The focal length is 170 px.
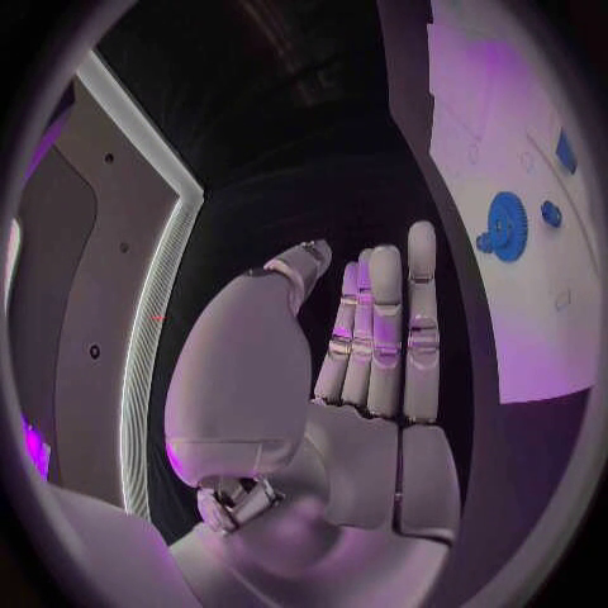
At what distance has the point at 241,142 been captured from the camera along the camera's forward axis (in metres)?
1.011

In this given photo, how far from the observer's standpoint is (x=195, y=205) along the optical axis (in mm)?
1337

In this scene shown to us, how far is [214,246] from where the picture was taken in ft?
3.384

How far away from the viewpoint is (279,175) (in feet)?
3.102

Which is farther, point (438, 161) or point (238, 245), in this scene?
point (238, 245)

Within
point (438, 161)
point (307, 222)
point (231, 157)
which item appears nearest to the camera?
point (438, 161)

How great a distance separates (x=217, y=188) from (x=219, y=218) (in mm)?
429

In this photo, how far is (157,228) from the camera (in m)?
1.098

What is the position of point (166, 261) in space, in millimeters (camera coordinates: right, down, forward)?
(-1177, -286, 1143)

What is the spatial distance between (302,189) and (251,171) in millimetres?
567

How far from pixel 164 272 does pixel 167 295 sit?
15.9 centimetres

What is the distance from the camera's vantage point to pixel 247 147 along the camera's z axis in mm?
1038

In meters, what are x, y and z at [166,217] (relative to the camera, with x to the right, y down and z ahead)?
(-1.249, -0.622, 1.153)

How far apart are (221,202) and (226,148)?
1.195 feet

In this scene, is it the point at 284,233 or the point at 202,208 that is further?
the point at 202,208

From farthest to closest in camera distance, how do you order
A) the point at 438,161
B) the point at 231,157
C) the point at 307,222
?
the point at 231,157, the point at 307,222, the point at 438,161

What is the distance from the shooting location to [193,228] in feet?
4.197

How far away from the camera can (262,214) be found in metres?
0.906

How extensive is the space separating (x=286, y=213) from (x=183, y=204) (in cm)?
118.6

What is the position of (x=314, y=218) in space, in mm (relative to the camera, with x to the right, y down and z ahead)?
(41, -316, 752)

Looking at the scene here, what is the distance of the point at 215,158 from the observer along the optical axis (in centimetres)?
114.9

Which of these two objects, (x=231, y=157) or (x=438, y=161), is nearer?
(x=438, y=161)

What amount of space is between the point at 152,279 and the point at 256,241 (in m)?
1.005
